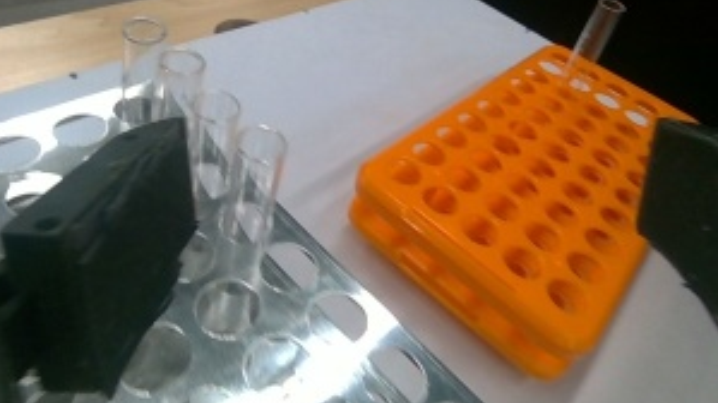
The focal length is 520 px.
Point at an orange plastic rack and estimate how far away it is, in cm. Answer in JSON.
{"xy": [495, 205], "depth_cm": 25.7}
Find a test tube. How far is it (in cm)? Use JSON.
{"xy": [145, 32], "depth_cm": 18.3}
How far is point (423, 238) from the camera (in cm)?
23.3
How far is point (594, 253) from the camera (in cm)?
24.0
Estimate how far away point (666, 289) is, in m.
0.30
